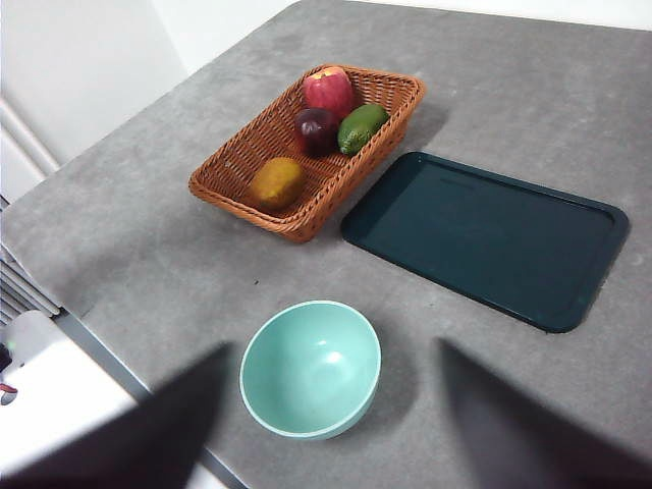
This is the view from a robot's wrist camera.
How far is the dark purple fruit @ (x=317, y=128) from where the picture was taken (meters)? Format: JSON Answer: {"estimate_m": 0.578}
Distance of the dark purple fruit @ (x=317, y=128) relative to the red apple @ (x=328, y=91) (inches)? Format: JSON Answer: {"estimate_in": 2.6}
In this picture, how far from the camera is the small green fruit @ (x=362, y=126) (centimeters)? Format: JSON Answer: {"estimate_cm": 56.5}
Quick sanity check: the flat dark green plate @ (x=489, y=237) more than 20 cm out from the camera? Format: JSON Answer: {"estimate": true}
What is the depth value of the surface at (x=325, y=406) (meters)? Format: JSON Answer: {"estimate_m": 0.400}
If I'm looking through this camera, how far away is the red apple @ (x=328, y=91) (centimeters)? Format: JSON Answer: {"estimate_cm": 60.9}
